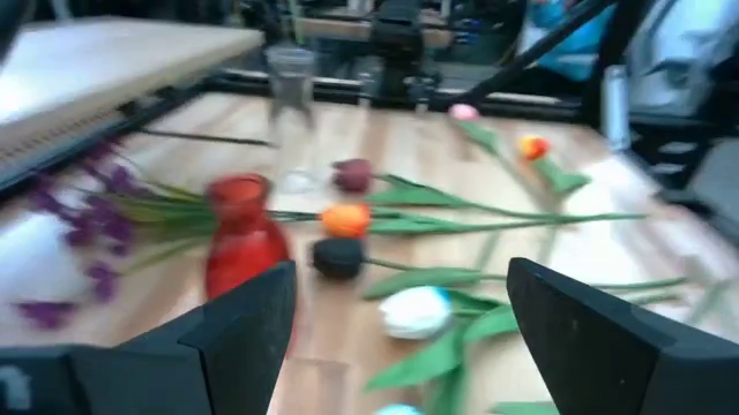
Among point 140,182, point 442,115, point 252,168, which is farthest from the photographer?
point 442,115

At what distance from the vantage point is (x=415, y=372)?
208mm

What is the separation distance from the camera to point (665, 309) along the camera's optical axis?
0.975 feet

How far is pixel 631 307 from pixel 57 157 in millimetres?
559

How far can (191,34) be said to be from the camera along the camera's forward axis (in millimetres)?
401

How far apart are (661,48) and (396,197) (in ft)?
14.163

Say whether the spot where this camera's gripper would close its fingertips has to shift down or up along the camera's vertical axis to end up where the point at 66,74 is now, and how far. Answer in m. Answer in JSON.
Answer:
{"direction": "up", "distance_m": 0.106}

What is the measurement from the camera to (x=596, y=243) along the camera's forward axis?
1.216 ft

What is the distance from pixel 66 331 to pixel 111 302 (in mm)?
30

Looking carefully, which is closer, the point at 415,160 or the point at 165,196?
the point at 165,196

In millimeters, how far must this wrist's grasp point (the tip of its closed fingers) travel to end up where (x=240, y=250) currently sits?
127

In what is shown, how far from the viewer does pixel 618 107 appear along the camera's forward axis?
0.620 meters

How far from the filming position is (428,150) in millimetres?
548

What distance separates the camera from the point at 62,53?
282 millimetres

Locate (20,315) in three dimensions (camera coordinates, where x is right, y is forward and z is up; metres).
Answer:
(-0.239, 0.251, -0.071)

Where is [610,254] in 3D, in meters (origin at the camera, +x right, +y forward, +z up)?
(0.230, 0.357, -0.042)

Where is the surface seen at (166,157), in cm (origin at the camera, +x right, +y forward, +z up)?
(-26.1, 47.3, 6.8)

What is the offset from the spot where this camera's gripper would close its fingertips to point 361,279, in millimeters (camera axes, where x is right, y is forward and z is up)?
(-18, 195, -37)

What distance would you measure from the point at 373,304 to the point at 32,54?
0.312 m

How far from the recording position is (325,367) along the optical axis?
234mm

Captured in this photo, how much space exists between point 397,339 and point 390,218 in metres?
0.143

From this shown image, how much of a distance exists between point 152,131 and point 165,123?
0.036m

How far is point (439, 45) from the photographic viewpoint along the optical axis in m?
1.856

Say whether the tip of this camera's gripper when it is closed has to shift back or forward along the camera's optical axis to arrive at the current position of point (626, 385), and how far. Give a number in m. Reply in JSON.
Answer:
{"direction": "back", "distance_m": 0.045}

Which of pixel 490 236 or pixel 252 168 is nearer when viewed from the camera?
pixel 490 236

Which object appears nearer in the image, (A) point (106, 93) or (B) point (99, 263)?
(A) point (106, 93)

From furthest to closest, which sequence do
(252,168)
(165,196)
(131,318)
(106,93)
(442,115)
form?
1. (442,115)
2. (252,168)
3. (165,196)
4. (131,318)
5. (106,93)
